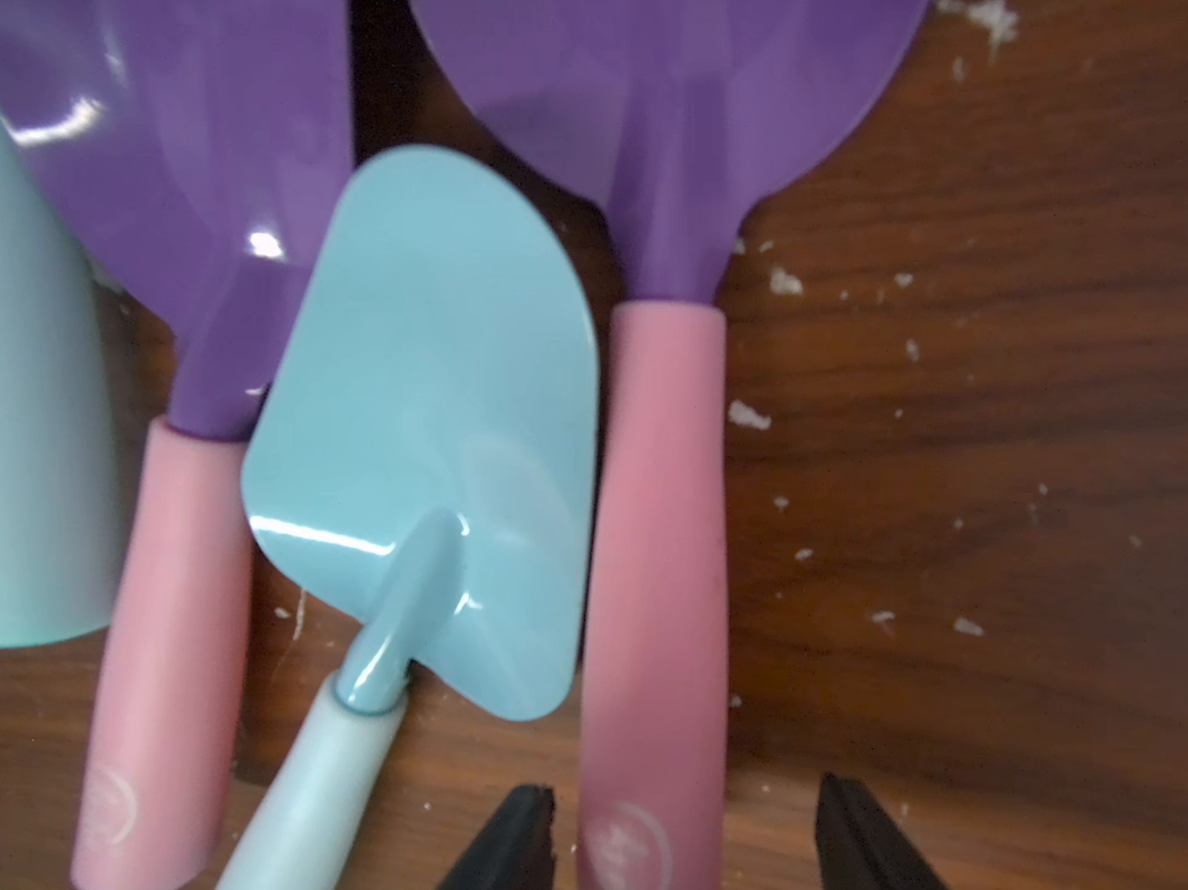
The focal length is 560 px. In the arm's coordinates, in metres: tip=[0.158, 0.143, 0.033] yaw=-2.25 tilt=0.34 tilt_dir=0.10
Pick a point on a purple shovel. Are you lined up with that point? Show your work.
Purple shovel: at (178, 112)
Spot straight below the gripper: (691, 821)
Offset right in the picture ≈ -0.091 m
Offset up in the picture ≈ 0.108 m
Picture right, in the arm's axes = (cos(yaw), sin(yaw)) = (cos(-2.25), sin(-2.25)) = (-0.628, -0.778)
Picture up, in the arm's axes = (-sin(yaw), cos(yaw)) = (0.778, -0.628)
Move = offset right × picture right + offset up × picture up = -0.091 × (-0.628, -0.778) + 0.108 × (0.778, -0.628) = (0.141, 0.003) m
New position = tip + move = (0.158, 0.143) + (0.141, 0.003) = (0.299, 0.146) m
Length of the move = √(0.141² + 0.003²) = 0.141 m
Lined up (within 0.02 m)? 0.141 ≥ 0.02, so no
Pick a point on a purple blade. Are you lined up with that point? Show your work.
Purple blade: at (671, 105)
Spot straight below the gripper: (691, 821)
Offset right in the picture ≈ -0.007 m
Offset up in the picture ≈ 0.105 m
Picture right, in the arm's axes = (cos(yaw), sin(yaw)) = (cos(-2.25), sin(-2.25)) = (-0.628, -0.778)
Picture up, in the arm's axes = (-sin(yaw), cos(yaw)) = (0.778, -0.628)
Move = offset right × picture right + offset up × picture up = -0.007 × (-0.628, -0.778) + 0.105 × (0.778, -0.628) = (0.086, -0.060) m
New position = tip + move = (0.158, 0.143) + (0.086, -0.060) = (0.244, 0.083) m
Length of the move = √(0.086² + (-0.060)²) = 0.105 m
Lined up (within 0.02 m)? 0.105 ≥ 0.02, so no
